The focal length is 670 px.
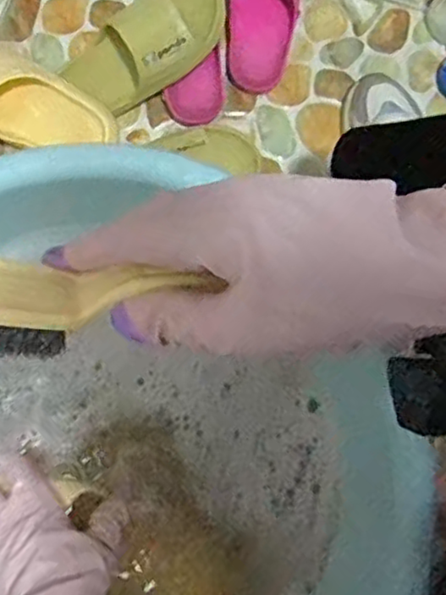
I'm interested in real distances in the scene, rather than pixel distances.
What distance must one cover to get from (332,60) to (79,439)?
55.4 centimetres

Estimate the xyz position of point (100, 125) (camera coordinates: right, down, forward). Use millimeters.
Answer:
(-139, -196, 730)

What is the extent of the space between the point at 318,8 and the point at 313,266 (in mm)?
653

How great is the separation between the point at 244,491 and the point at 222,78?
477 mm

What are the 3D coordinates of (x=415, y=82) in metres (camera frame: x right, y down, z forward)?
(0.237, -0.268, 0.819)

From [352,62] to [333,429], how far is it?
487 mm

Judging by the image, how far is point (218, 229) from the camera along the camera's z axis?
0.895ft

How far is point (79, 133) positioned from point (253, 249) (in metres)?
0.522

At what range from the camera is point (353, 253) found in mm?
273

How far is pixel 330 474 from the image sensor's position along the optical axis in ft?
1.788

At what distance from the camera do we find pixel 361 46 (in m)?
0.812

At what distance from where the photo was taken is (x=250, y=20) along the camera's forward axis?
0.766 metres

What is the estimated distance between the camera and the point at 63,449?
54.0 cm

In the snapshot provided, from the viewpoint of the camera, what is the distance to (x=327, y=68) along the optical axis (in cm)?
82.0

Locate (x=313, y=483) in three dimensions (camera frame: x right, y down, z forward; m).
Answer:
(0.066, 0.135, 0.546)

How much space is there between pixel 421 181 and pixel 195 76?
34.4cm

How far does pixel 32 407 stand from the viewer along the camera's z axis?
537 mm

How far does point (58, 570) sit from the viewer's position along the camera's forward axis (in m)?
0.476
